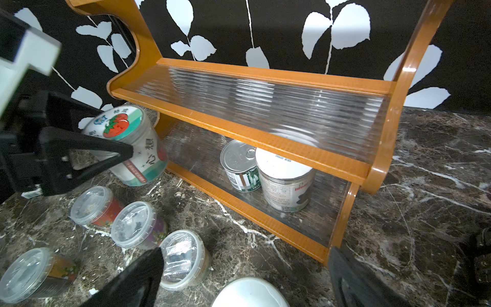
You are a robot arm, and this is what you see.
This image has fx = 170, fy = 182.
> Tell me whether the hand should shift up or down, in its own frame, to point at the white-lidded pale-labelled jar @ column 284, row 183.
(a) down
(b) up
a
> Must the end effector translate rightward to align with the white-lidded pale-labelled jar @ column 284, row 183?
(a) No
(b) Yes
b
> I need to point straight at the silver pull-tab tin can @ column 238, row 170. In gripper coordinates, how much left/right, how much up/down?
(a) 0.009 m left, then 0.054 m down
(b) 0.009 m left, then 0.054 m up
a
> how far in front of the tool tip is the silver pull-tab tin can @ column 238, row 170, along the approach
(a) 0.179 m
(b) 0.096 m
a
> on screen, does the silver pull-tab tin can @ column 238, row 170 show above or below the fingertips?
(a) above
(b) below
a
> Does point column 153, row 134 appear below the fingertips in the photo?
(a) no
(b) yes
a
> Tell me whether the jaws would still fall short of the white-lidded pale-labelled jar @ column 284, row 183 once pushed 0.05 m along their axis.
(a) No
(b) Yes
b
